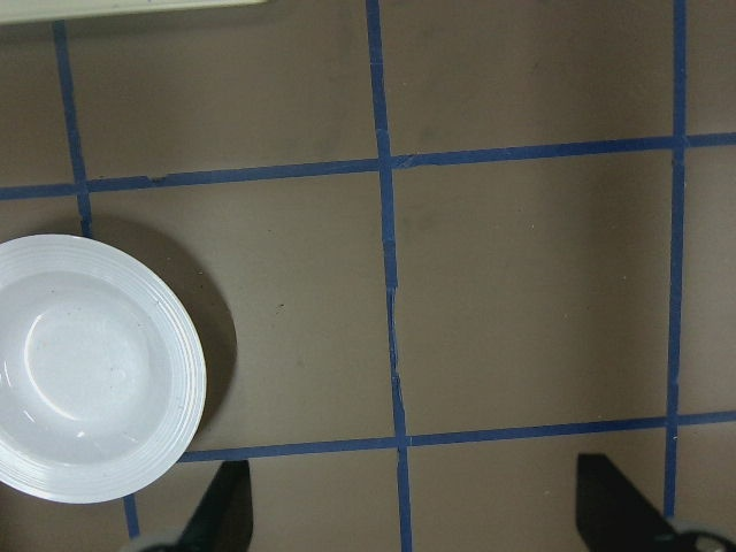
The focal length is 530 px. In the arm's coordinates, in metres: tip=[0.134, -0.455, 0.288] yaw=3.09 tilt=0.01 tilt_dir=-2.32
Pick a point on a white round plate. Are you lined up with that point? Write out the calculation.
White round plate: at (81, 368)
Spot straight below the gripper: (382, 309)
Offset right in the image ≈ -0.255 m
Offset up in the image ≈ -0.044 m
Image right, in the arm's axes = (cos(yaw), sin(yaw)) = (cos(3.09), sin(3.09)) = (-0.999, 0.052)
Image up, in the arm's axes = (-sin(yaw), cos(yaw)) = (-0.052, -0.999)
Move = offset right × image right + offset up × image up = -0.255 × (-0.999, 0.052) + (-0.044) × (-0.052, -0.999) = (0.257, 0.031) m
Goal = tip + move = (0.134, -0.455) + (0.257, 0.031) = (0.391, -0.424) m
Distance to move = √(0.257² + 0.031²) = 0.259 m
Lined up (within 0.02 m)? 0.259 ≥ 0.02, so no
